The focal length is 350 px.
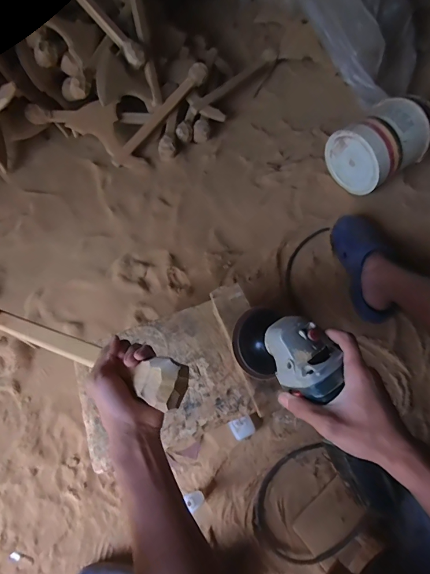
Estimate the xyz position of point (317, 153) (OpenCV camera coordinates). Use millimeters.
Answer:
(290, -379, 1007)

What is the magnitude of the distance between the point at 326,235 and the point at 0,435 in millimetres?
858

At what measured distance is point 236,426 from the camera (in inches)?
26.96

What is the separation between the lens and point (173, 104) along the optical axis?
98.8cm

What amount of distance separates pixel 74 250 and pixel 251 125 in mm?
631

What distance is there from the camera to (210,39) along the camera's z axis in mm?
1200

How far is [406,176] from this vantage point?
0.980 m

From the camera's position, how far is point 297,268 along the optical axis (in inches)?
34.84

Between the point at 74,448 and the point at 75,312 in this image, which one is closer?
the point at 74,448

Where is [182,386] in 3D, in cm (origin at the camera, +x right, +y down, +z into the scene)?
(-3.7, 11.4, 40.4)

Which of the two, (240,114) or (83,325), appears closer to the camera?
(83,325)

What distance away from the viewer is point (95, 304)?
2.710ft

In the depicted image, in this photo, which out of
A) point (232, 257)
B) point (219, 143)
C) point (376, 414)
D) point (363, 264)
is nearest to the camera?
point (376, 414)

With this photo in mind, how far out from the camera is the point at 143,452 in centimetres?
37.7

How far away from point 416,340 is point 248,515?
1.686ft

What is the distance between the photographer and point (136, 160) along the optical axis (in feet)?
3.229

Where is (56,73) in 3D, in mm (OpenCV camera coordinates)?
(-417, -560, 931)

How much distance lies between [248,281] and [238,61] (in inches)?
33.32

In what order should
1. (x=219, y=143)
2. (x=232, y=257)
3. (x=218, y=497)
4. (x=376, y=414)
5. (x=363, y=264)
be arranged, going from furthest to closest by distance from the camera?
(x=219, y=143), (x=232, y=257), (x=363, y=264), (x=218, y=497), (x=376, y=414)

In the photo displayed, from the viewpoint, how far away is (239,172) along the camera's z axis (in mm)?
1011

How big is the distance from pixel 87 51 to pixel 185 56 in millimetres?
284

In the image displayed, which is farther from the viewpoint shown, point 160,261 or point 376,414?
point 160,261

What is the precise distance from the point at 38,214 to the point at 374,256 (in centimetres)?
82.7
